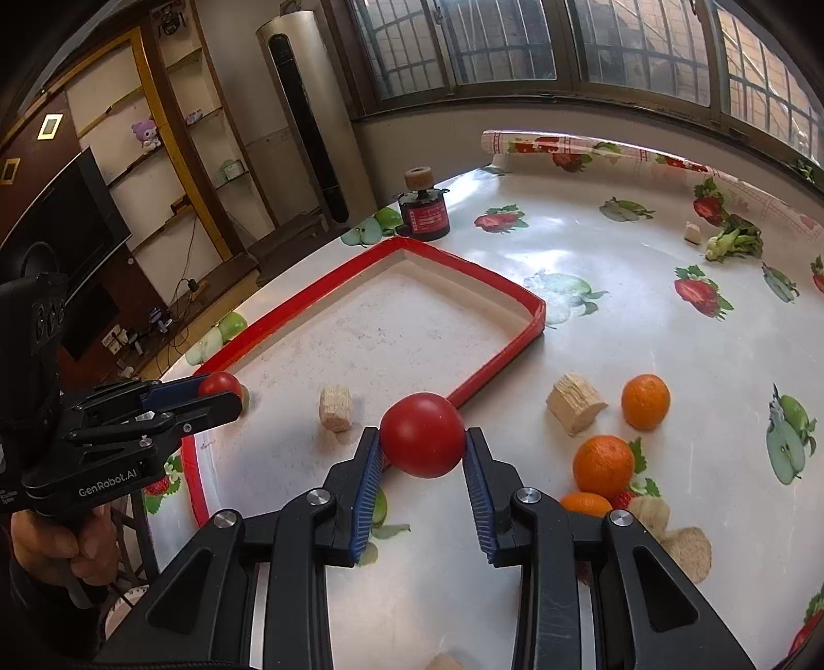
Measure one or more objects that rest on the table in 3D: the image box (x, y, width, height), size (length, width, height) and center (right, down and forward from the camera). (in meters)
1. orange fruit: [621, 374, 50, 56], [0.030, 0.028, 0.029], [0.147, 0.043, 0.158] m

